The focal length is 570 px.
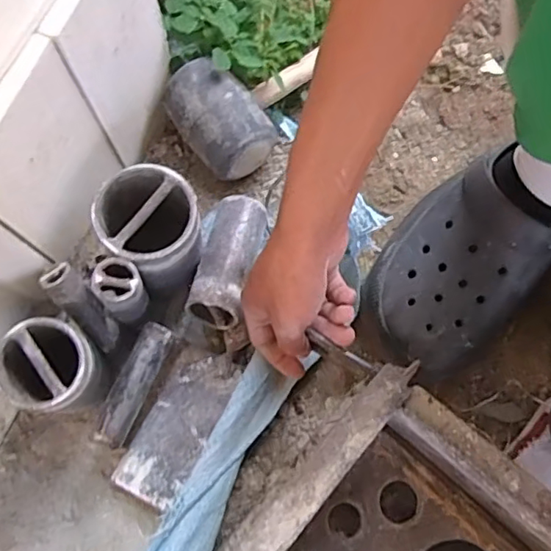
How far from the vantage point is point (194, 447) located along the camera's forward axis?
453 mm

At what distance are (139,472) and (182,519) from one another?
0.174 ft

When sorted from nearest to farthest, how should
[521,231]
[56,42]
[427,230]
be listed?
1. [56,42]
2. [521,231]
3. [427,230]

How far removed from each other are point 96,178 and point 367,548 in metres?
0.356

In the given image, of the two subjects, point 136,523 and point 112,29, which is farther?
point 136,523

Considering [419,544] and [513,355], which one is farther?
[513,355]

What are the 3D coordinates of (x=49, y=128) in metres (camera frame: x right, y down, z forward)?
(-0.145, -0.094, 0.362)

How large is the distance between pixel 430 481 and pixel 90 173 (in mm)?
356

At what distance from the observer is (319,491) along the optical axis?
0.357 meters

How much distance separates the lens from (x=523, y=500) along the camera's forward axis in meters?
0.361

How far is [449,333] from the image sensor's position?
1.461ft

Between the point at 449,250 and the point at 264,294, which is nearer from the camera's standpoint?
the point at 264,294

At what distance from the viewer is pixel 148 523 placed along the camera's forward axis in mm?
451

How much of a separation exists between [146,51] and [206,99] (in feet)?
0.194

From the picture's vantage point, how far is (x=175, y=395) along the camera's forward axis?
0.469 m

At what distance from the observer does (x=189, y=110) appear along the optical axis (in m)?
0.477

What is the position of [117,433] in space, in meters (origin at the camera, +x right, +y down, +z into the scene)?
(-0.115, 0.115, 0.412)

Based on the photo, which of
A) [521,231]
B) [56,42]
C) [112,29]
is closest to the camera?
[56,42]

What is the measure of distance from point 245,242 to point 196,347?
0.101 metres

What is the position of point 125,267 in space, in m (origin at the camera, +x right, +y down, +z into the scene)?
(-0.104, -0.005, 0.393)

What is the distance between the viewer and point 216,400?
18.36 inches

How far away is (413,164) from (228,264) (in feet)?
0.752

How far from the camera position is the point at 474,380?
49.3 centimetres
